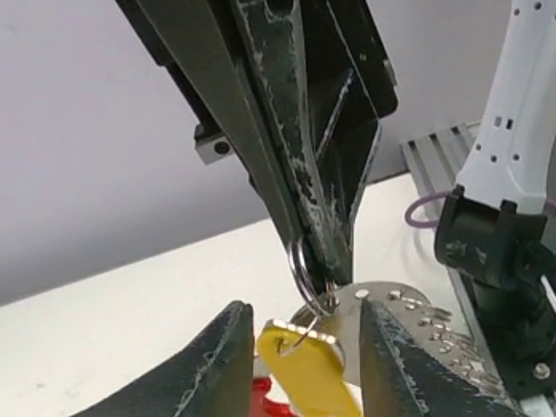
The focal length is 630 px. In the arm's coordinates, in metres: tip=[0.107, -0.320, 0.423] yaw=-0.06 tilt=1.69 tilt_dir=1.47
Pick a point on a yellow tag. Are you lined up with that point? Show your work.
Yellow tag: pixel (305, 368)
Where the gripper would land if lowered straight down: (344, 380)
Error right in the image ≈ -0.010 m
Error up in the image ≈ 0.004 m
Image right, in the arm's axes = (cos(yaw), sin(yaw)) = (cos(-0.06), sin(-0.06)) = (0.998, -0.060)
Image up, in the arm's axes = (-sin(yaw), cos(yaw)) = (0.060, 0.998)
Move = error right · image right + error up · image up = -0.010 · (0.998, -0.060) + 0.004 · (0.060, 0.998) = (-0.010, 0.005) m
Goal = tip + move = (0.107, -0.320) + (-0.010, 0.005) = (0.097, -0.315) m
Distance to move = √((-0.010)² + 0.005²) = 0.011 m
Lined up (within 0.02 m)? 0.011 < 0.02, so yes
